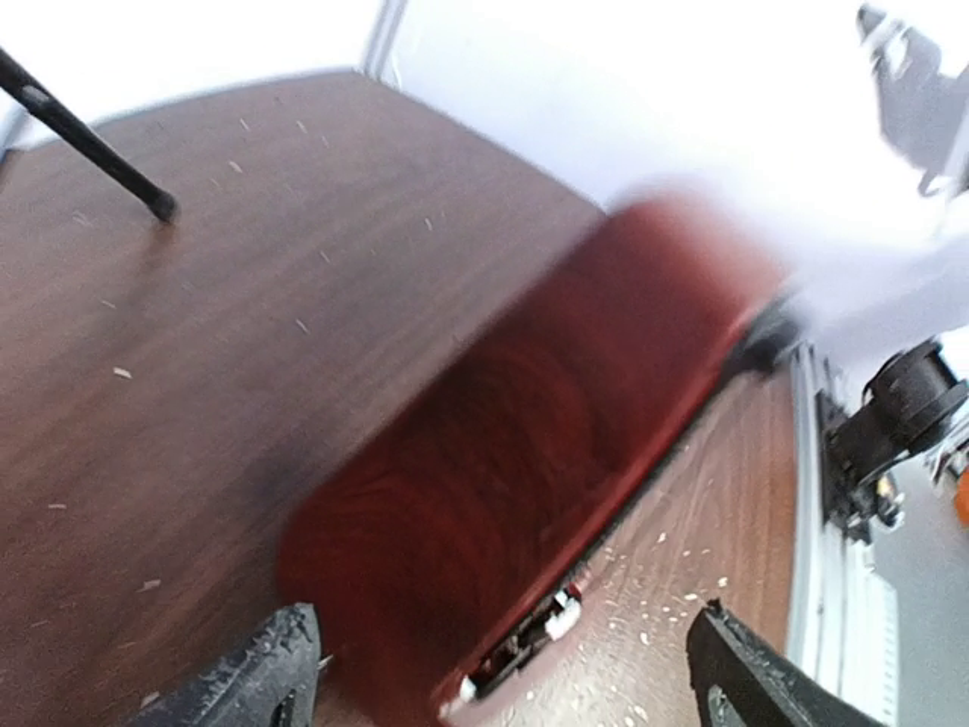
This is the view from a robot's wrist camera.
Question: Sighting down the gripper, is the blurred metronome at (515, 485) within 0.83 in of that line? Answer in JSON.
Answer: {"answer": false}

